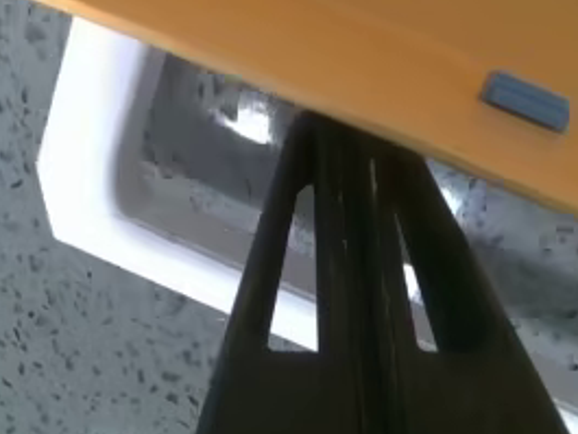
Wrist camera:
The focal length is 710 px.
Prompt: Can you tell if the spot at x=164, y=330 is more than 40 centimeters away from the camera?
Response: No

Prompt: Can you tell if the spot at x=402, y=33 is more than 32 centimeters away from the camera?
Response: No

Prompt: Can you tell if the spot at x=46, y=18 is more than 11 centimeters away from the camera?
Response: Yes

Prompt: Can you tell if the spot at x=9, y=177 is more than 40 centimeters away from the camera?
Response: No

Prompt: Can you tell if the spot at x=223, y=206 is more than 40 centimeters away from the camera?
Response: No

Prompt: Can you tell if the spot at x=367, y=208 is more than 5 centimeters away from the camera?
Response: Yes

